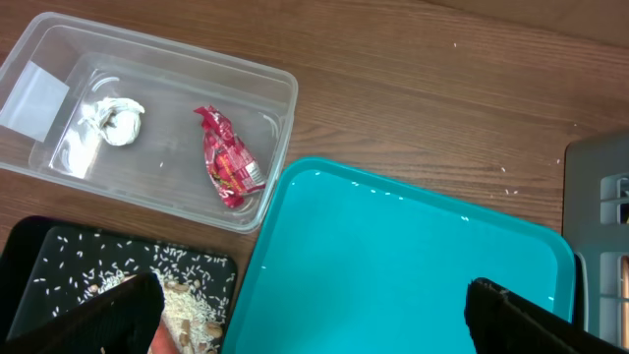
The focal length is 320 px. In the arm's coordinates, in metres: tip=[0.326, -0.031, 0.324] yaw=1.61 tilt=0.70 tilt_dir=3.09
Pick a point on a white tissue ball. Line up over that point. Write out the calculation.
White tissue ball: pixel (119, 121)
Going straight down, the gripper lands at: (294, 263)
Offset right in the image ≈ -0.231 m
Offset up in the image ≈ 0.176 m
Image right, in the arm's axes = (cos(yaw), sin(yaw)) = (cos(1.61), sin(1.61)) = (-0.039, 0.999)
Image up, in the arm's axes = (-sin(yaw), cos(yaw)) = (-0.999, -0.039)
Move = offset right × image right + offset up × image up = -0.231 × (-0.039, 0.999) + 0.176 × (-0.999, -0.039) = (-0.167, -0.238) m
New position = tip + move = (0.326, -0.031) + (-0.167, -0.238) = (0.159, -0.269) m
Distance to move = √((-0.167)² + (-0.238)²) = 0.291 m
Already lined up (within 0.02 m)? 0.291 ≥ 0.02, so no
